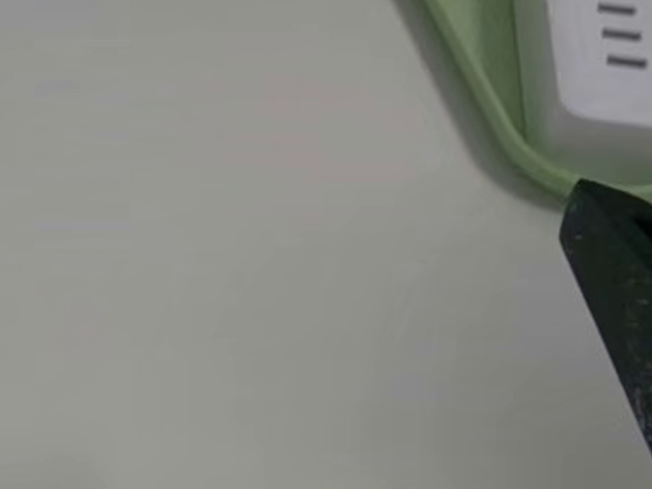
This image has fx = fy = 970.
Prompt: Looking at this photo, what's the depth of pixel (54, 241), in millimetres?
Response: roughly 304 millimeters

Prompt: Which is the more distant of pixel (71, 174) and pixel (75, 367)?
Response: pixel (71, 174)

Prompt: Camera-to-pixel (444, 295) range, in millimetres?
Response: roughly 315 millimeters

Prompt: i need the depth for pixel (392, 219)
Measure in millimetres.
Response: roughly 332 millimeters

Prompt: Where along the depth axis is pixel (417, 411), counting from the camera, in millimetres?
Response: roughly 288 millimeters

Prompt: What's the camera's distance to pixel (621, 401), in millimetres?
Response: roughly 301 millimeters

